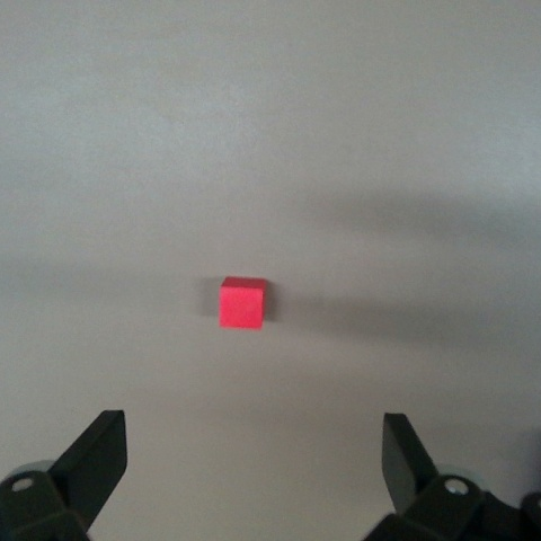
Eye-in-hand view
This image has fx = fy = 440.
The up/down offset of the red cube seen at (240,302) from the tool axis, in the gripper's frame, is 2.5 cm up.
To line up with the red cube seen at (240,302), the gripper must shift left.
